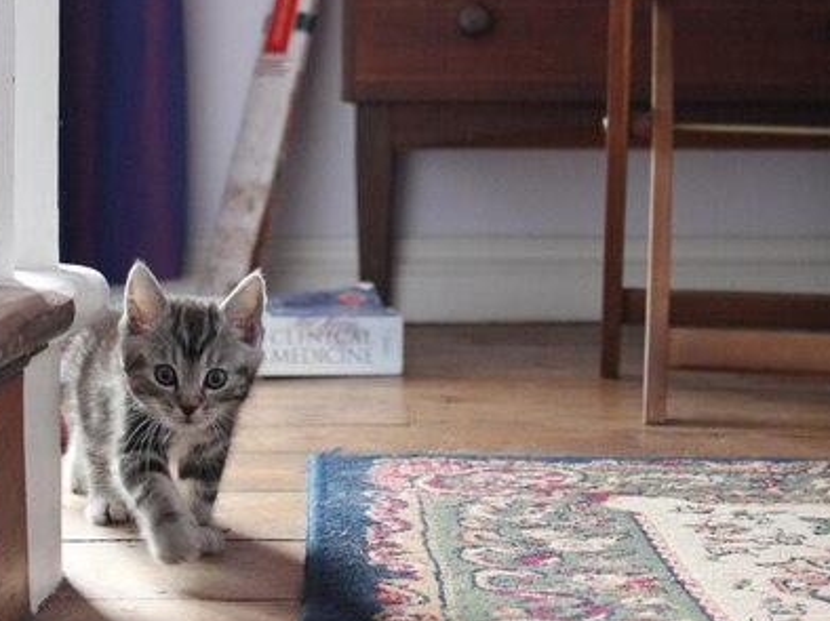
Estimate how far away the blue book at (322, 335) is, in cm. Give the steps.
Endpoints: (264, 331), (404, 329)
Physical span ≈ 21.4 cm
Apparent span = √((404 − 264)² + (331 − 329)²) = 140 px
Focal length ≈ 1460 px
Depth = focal length × physical span / apparent span = 1460 × 21.4 / 140 = 223.2 cm
